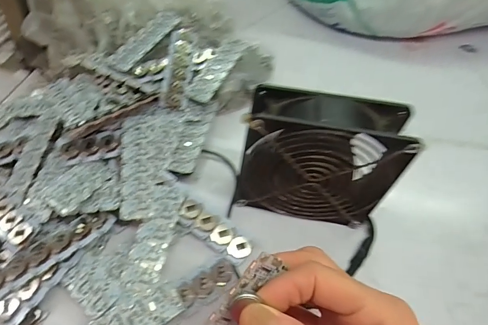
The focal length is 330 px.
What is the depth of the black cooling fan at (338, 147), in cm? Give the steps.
Endpoints: (245, 121), (421, 148)
Actual size ≈ 15.2 cm
Apparent size = √((421 − 245)² + (148 − 121)²) = 178 px
Distance = focal length × actual size ÷ apparent size = 330 × 15.2 ÷ 178 = 28.2 cm
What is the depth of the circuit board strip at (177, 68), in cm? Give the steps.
Endpoints: (184, 28), (171, 108)
Actual size ≈ 9.3 cm
Apparent size = √((184 − 171)² + (108 − 28)²) = 81 px
Distance = focal length × actual size ÷ apparent size = 330 × 9.3 ÷ 81 = 37.9 cm
